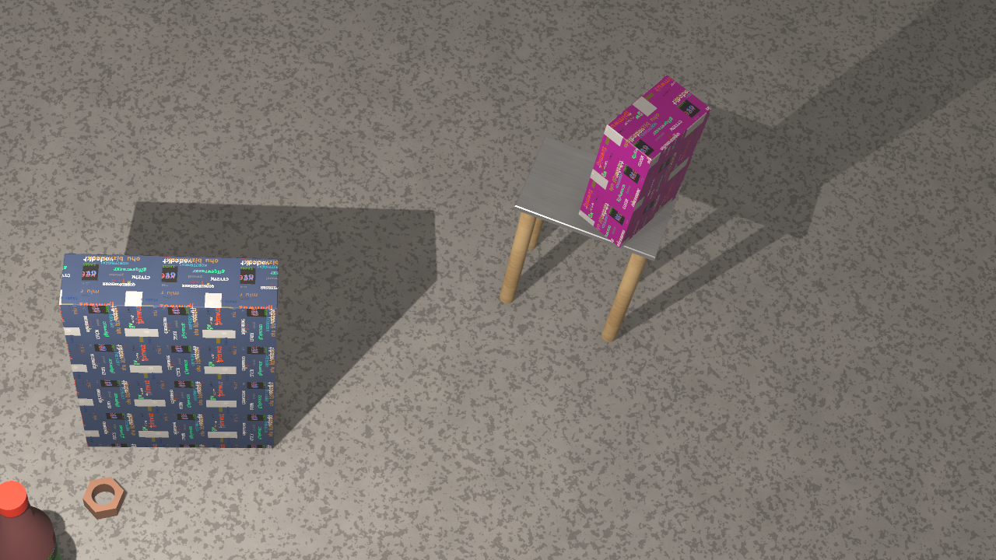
the nut near (x=98, y=488) camera range: 171 cm.
d(point (x=687, y=152), point (x=269, y=440)): 57 cm.
the box near (x=172, y=348) distance from lens: 157 cm.
distance from camera to point (x=710, y=97): 214 cm.
camera-to-point (x=507, y=292) distance: 190 cm.
d(the nut near (x=98, y=488), the box near (x=172, y=348)): 24 cm.
estimated depth of point (x=687, y=152): 169 cm.
